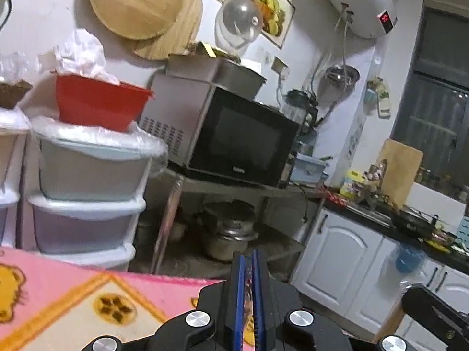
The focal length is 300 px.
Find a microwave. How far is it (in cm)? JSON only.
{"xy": [215, 132], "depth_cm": 86.3}
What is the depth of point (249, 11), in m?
1.140
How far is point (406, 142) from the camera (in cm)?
212.1
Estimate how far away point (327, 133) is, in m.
2.041
